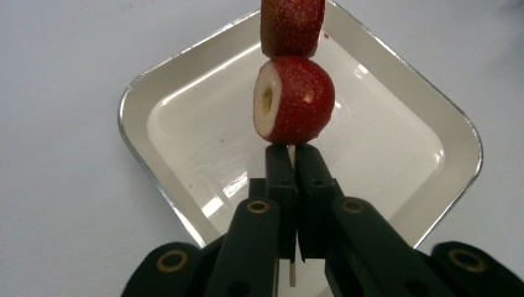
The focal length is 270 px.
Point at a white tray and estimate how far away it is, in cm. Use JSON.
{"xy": [397, 142], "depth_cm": 15.6}
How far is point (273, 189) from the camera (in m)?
0.078
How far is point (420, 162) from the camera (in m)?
0.153
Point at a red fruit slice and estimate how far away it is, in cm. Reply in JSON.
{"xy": [293, 95], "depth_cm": 8.6}
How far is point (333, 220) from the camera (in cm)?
6.9
